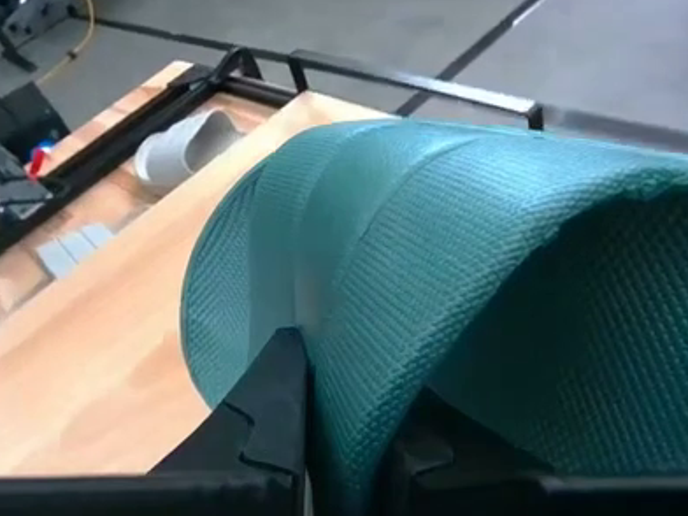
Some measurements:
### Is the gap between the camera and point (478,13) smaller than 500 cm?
Yes

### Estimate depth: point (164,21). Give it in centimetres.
365.7 cm.

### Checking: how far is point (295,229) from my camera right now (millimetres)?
Approximately 121 mm.

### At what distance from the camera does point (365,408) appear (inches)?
The camera is 3.0 in from point (365,408).

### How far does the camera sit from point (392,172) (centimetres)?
That's 9.9 cm.

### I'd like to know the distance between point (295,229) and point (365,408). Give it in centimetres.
Just about 5.3 cm.

